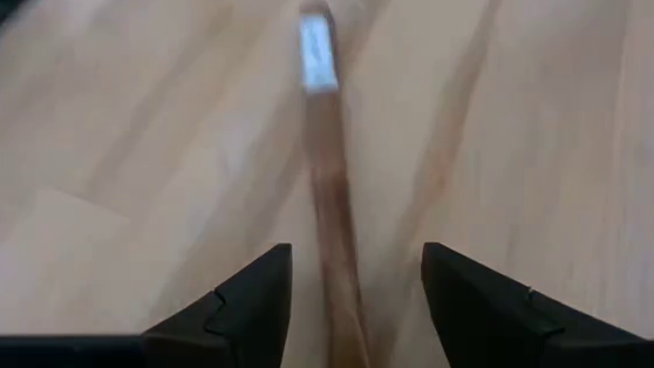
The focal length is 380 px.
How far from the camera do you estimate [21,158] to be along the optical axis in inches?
5.71

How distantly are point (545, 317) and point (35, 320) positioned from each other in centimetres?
13.7

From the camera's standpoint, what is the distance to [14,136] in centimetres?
15.1

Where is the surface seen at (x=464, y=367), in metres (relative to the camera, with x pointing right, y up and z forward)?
(0.030, -0.040, 0.081)

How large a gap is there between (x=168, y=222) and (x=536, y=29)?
0.154 metres

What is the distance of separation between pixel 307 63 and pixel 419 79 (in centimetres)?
4.4

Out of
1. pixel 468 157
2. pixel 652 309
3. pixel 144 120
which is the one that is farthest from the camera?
pixel 144 120

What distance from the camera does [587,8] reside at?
0.498 feet

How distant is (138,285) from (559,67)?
0.162 meters

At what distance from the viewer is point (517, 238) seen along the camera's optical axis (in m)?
0.110

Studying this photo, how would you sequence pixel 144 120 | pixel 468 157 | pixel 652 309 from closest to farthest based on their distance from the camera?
pixel 652 309 → pixel 468 157 → pixel 144 120

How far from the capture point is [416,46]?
152 mm

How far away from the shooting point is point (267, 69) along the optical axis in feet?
0.506

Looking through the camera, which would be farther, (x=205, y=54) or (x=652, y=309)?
(x=205, y=54)

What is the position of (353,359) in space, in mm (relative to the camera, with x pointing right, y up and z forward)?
(7, -46, 98)

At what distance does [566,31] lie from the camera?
5.81 inches

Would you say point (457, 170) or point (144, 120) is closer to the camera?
point (457, 170)

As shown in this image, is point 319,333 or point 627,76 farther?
point 627,76

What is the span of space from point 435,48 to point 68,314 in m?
0.157

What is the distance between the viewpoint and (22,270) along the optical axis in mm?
122

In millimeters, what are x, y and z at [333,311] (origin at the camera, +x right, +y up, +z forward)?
(2, -35, 105)

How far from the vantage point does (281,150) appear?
0.440 feet

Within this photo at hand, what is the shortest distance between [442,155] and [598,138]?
50 millimetres
